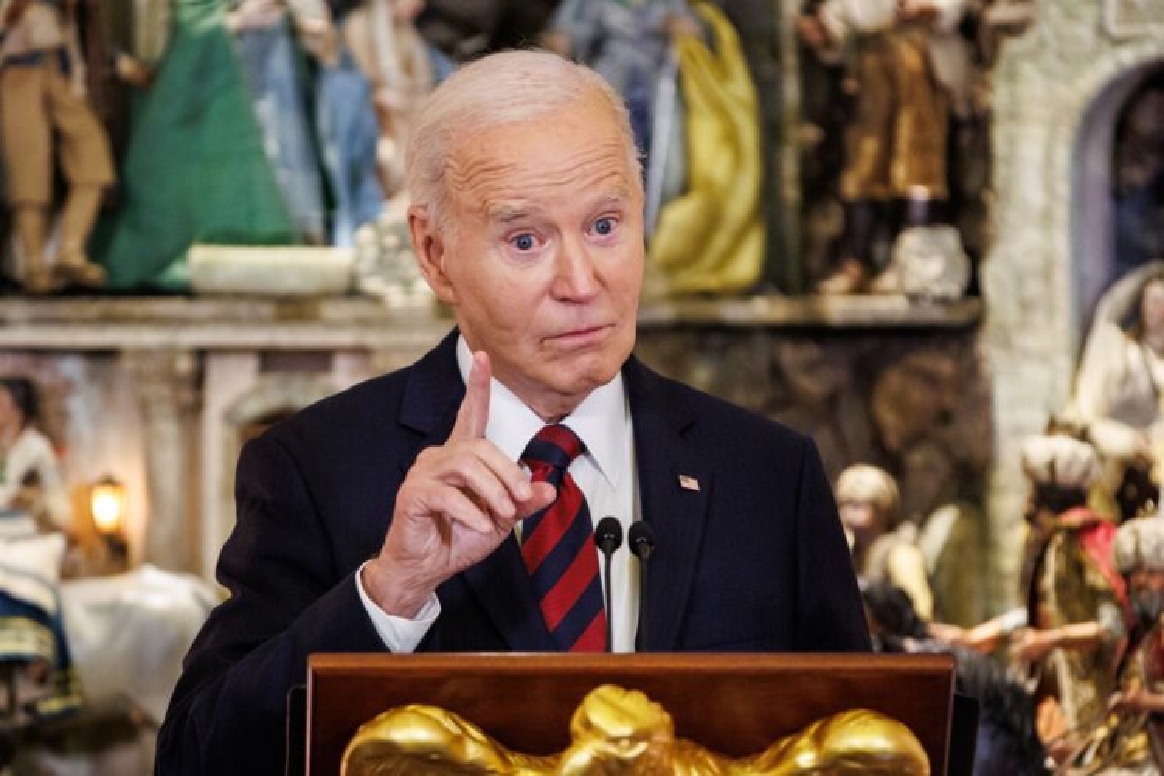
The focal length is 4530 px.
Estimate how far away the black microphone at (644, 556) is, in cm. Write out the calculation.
Edge pixels: (638, 520), (647, 649)
Actual span across the line of sight: about 13.8 cm
Span in pixels = sqrt((647 - 638)^2 + (649 - 520)^2) = 129 px
Distance = focal length * actual span / span in pixels = 4530 * 13.8 / 129 = 484.6 cm
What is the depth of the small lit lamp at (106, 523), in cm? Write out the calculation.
Edge pixels: (110, 476), (119, 570)
Actual span across the line of sight: about 39.1 cm
Span in pixels = sqrt((119 - 110)^2 + (570 - 476)^2) = 94 px
Distance = focal length * actual span / span in pixels = 4530 * 39.1 / 94 = 1884.3 cm
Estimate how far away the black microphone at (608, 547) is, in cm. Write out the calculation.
Edge pixels: (609, 516), (609, 651)
Actual span across the line of sight: about 14.1 cm
Span in pixels = 651 - 516 = 135 px
Distance = focal length * actual span / span in pixels = 4530 * 14.1 / 135 = 473.1 cm
